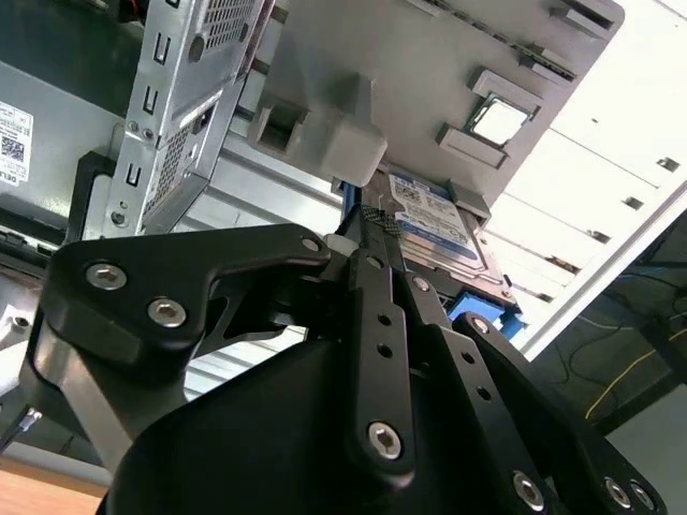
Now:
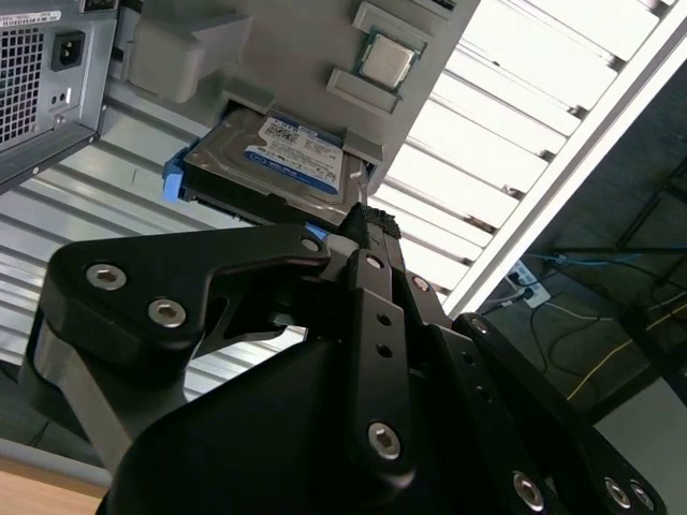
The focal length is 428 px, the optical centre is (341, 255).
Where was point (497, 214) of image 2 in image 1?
[581, 255]
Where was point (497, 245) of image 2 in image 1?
[578, 283]
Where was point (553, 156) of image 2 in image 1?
[640, 203]
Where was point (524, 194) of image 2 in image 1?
[609, 238]
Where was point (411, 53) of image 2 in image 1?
[524, 115]
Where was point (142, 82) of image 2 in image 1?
[331, 170]
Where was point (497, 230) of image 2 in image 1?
[579, 269]
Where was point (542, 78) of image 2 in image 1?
[638, 135]
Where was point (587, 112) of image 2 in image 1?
[677, 164]
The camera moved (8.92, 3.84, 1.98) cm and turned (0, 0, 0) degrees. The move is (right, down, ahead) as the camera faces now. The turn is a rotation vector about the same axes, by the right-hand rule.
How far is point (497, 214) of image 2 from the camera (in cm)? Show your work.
Same point in image 1: (581, 255)
Lens distortion: small
Corrected for the turn = (581, 255) rotated by (0, 0, 0) degrees = (581, 255)
Disparity in x = 581 - 497 = 84 px
Pixels from centre = 581 - 341 = 240 px
Depth = (focal length * move right - pixels from centre * move ahead) / disparity = (428 * 8.92 - 240 * 1.98) / 84 = (3817.76 - 475.2) / 84 = 3342.56 / 84 = 39.8 cm
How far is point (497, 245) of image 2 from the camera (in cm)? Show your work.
Same point in image 1: (578, 283)
Lens distortion: small
Corrected for the turn = (578, 283) rotated by (0, 0, 0) degrees = (578, 283)
Disparity in x = 578 - 497 = 81 px
Pixels from centre = 578 - 341 = 237 px
Depth = (focal length * move right - pixels from centre * move ahead) / disparity = (428 * 8.92 - 237 * 1.98) / 81 = (3817.76 - 469.26) / 81 = 3348.5 / 81 = 41.3 cm
